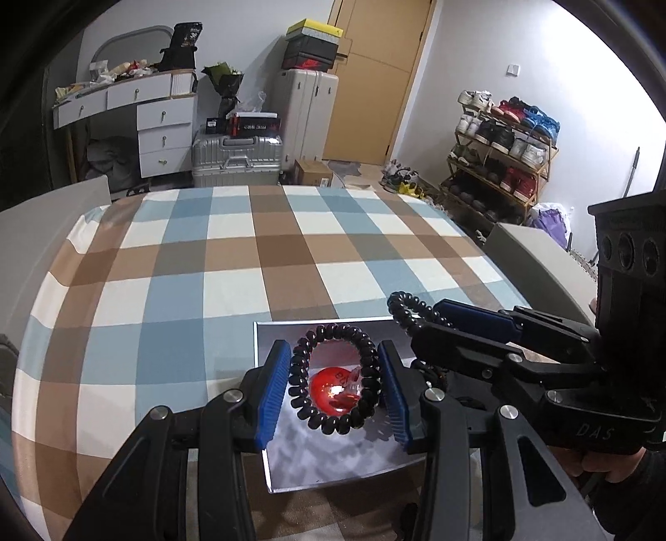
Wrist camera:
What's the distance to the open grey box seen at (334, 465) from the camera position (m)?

0.142

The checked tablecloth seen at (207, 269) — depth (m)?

0.251

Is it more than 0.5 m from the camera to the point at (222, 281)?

No

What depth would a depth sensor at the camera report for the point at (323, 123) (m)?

1.321

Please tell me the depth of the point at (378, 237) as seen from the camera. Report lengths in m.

0.369

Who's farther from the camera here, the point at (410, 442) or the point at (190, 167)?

point at (190, 167)

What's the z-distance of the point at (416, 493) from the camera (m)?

0.132

